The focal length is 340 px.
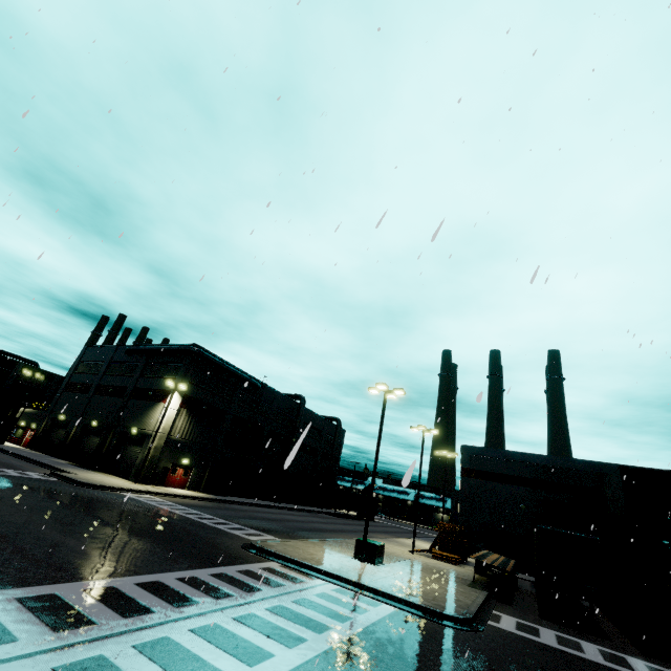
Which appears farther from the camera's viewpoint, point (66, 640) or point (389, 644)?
point (389, 644)

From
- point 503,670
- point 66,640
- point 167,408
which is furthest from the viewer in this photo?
point 167,408

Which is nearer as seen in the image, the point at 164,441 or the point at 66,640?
the point at 66,640

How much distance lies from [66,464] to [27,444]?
55.5ft

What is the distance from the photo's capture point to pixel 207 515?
24391 mm

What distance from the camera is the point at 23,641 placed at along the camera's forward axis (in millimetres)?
5824

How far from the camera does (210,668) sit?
6.26m

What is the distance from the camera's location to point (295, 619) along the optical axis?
9406 millimetres

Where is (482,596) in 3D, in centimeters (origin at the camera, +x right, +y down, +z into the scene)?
(733, 1297, 1670)

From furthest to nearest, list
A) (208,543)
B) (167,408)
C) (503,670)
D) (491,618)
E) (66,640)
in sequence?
(167,408) > (208,543) > (491,618) > (503,670) > (66,640)

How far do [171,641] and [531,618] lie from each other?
16935mm

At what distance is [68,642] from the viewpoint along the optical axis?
20.0 ft

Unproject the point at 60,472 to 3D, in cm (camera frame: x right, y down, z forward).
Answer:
(-2397, 1192, 2922)

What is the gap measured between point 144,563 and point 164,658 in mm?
6056

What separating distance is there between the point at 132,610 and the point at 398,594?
9827 millimetres

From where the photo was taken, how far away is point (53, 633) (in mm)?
6230

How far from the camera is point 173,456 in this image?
117 ft

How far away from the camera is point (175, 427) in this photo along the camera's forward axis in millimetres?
35875

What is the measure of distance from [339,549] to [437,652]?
12.5m

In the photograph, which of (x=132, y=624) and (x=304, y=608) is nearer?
(x=132, y=624)

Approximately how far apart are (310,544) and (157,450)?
2135 cm

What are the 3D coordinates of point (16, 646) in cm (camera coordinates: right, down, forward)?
(-537, 523, 565)

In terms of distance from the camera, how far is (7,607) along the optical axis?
22.1ft
